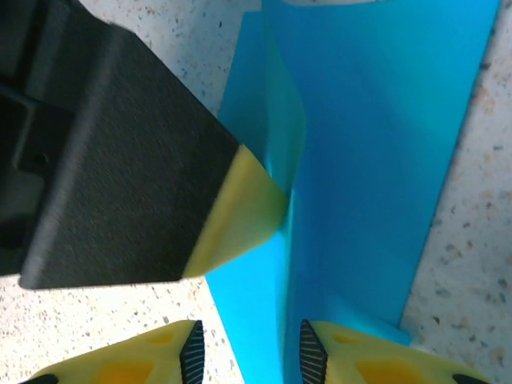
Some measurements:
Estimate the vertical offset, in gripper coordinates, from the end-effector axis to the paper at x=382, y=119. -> Shift 1.8 in up.
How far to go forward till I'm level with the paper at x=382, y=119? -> It's 1.9 in.
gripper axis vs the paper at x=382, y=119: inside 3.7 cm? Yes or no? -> no
